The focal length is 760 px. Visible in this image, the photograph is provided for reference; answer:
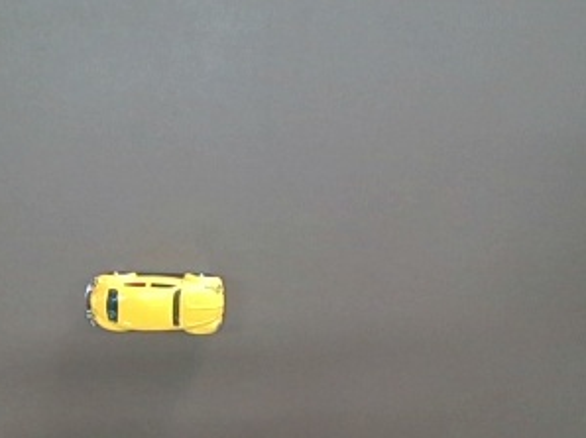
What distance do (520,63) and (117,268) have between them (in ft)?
1.181

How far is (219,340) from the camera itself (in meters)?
0.623

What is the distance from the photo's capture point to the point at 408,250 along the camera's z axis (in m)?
0.637

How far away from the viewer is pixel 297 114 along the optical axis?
616 millimetres

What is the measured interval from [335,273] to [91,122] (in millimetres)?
230

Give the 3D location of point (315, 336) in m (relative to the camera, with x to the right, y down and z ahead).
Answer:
(0.018, 0.099, 0.633)

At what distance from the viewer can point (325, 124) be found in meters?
0.619

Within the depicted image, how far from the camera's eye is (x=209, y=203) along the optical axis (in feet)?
2.007

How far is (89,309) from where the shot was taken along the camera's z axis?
605 millimetres

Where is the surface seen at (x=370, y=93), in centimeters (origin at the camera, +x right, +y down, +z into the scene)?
(5.9, -9.8, 62.2)

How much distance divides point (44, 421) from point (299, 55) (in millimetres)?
363

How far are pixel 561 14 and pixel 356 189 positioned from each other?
0.210m

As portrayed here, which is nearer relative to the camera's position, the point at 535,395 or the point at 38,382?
the point at 38,382

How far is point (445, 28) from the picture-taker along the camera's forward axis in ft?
2.054

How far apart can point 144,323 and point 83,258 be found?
7.6 centimetres

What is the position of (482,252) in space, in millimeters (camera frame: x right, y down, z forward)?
(155, 29, 646)

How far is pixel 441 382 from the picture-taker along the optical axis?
652 mm

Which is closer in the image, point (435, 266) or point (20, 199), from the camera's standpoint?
point (20, 199)

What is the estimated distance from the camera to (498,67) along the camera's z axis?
0.634 metres

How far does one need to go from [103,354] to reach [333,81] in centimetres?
28.7
